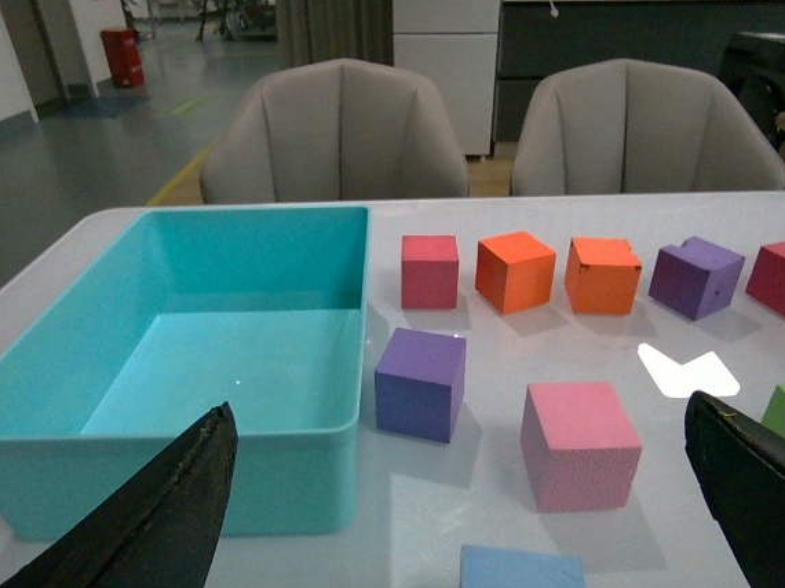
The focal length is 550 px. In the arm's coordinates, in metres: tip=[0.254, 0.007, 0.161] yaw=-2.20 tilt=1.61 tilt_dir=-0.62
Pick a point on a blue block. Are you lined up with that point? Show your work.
Blue block: at (495, 576)
Going straight down, the gripper lands: below the picture
Gap right in the picture ≈ 0.047 m
Gap up in the picture ≈ 0.089 m
Picture right, in the arm's axes = (cos(yaw), sin(yaw)) = (cos(-2.20), sin(-2.20)) = (-0.589, -0.808)
Picture up, in the arm's axes = (-sin(yaw), cos(yaw)) = (0.808, -0.589)
Move = gap right × picture right + gap up × picture up = 0.047 × (-0.589, -0.808) + 0.089 × (0.808, -0.589) = (0.044, -0.090) m
Goal = tip + move = (0.254, 0.007) + (0.044, -0.090) = (0.298, -0.083) m
Length of the move = √(0.044² + (-0.090)²) = 0.100 m
Lined up (within 0.02 m)? 0.100 ≥ 0.02, so no
